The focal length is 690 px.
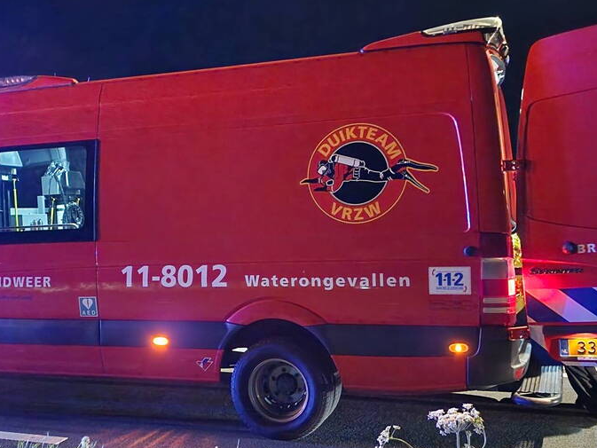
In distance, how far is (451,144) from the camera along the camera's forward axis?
15.5 feet

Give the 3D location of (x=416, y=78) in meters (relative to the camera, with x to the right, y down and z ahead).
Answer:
(0.81, -1.00, 4.84)

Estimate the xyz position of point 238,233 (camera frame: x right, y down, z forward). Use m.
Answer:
(-0.45, 0.07, 5.15)

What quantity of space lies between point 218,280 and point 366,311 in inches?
45.1

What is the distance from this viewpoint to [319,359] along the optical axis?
503 cm

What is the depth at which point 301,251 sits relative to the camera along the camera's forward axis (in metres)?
4.99

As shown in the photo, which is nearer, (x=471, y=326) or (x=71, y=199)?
(x=471, y=326)

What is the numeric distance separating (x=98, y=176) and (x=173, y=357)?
5.19 feet

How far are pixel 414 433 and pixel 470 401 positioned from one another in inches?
37.3

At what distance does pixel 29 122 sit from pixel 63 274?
134 centimetres

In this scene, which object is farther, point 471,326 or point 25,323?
point 25,323

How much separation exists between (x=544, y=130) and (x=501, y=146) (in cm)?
41

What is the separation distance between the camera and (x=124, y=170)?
5.45m

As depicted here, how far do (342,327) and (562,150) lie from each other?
6.39ft

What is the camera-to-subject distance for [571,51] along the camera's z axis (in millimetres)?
4936

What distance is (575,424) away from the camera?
17.2ft

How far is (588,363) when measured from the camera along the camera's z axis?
481 cm

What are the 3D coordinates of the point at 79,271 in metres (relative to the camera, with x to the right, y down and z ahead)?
(-1.80, 0.39, 5.53)

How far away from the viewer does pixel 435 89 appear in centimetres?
479

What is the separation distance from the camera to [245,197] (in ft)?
16.9
